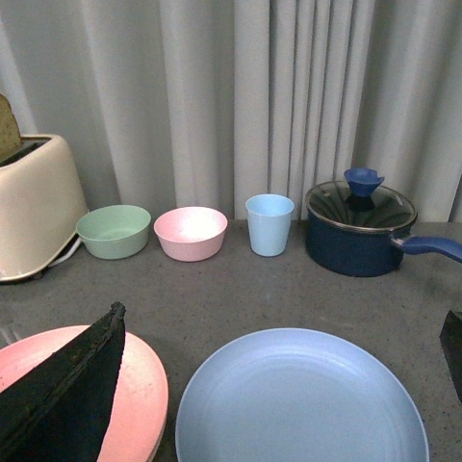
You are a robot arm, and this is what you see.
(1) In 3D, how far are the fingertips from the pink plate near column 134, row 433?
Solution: 31.5 centimetres
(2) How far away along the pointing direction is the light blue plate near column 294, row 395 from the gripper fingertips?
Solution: 18.1 centimetres
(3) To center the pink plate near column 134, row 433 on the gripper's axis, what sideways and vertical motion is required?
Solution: 11.3 centimetres to the left, then 26.1 centimetres down
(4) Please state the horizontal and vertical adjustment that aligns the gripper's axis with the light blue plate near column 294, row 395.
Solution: 3.8 centimetres to the right, then 26.7 centimetres down
